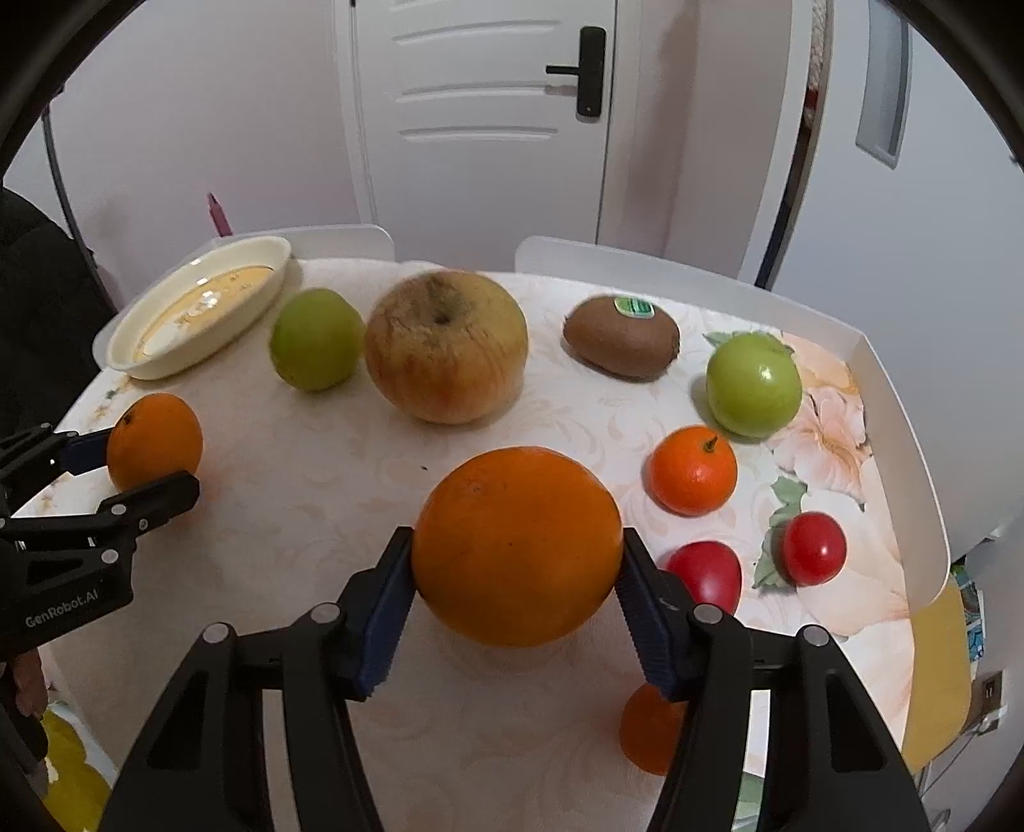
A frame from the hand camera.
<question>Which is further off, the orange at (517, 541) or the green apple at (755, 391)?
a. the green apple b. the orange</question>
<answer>a</answer>
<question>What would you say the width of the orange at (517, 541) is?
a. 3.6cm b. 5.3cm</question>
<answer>b</answer>
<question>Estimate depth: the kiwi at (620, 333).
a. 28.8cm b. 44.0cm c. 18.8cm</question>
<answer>c</answer>
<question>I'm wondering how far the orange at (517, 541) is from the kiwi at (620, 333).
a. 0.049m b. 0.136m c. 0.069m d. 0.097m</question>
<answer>b</answer>
